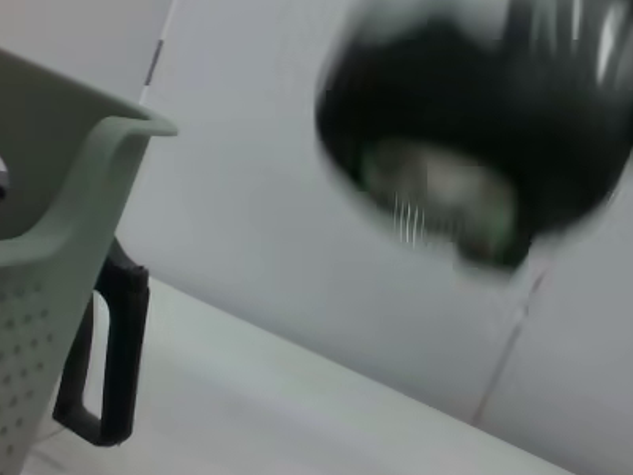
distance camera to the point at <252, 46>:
858 mm
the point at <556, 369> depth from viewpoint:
830 mm
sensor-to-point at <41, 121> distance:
352 mm
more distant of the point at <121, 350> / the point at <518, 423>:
the point at <518, 423>
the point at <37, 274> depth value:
271 mm
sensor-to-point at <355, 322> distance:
865 mm
